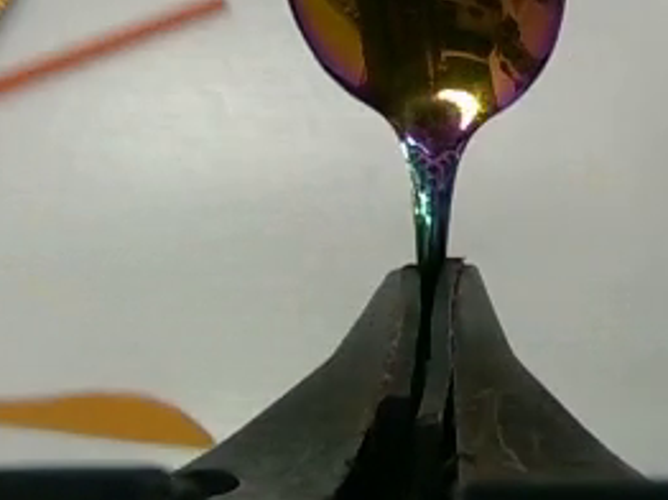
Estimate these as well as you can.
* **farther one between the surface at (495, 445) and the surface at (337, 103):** the surface at (337, 103)
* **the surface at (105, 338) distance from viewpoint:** 31.7 cm
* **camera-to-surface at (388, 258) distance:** 28.6 cm
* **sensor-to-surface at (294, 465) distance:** 8.1 cm
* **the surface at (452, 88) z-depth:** 11.8 cm
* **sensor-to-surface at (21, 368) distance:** 32.7 cm
